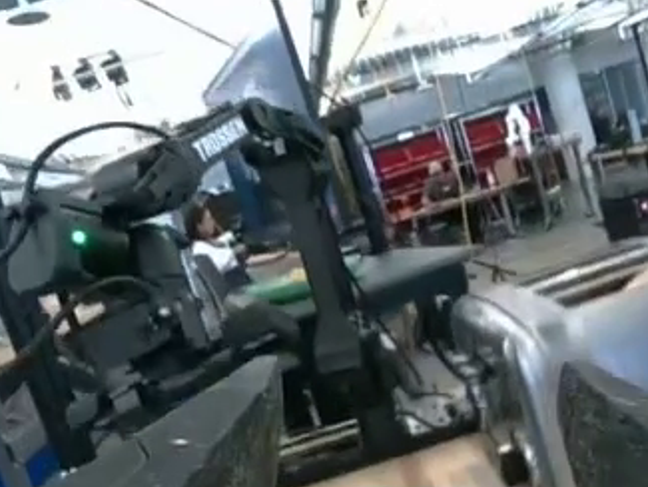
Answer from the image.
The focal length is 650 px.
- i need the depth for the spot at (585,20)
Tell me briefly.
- Roughly 5.67 m.
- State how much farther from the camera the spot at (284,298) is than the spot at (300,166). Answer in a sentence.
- The spot at (284,298) is farther by 0.62 m.
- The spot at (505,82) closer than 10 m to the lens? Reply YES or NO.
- YES.
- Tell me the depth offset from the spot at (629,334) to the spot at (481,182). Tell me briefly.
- Around 5.46 m deeper.
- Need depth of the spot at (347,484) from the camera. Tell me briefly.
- About 0.77 m from the camera.
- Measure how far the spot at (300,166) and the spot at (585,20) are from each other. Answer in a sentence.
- I'd say 5.75 m.
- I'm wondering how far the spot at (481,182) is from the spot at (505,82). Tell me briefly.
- About 0.91 m, straight-line.
